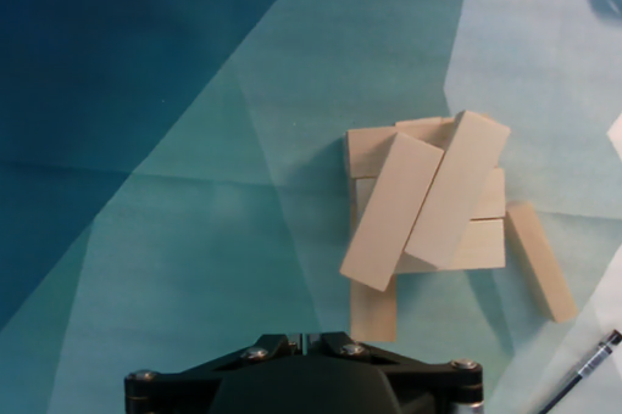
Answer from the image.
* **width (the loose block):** 20 mm.
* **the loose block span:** 79 mm.
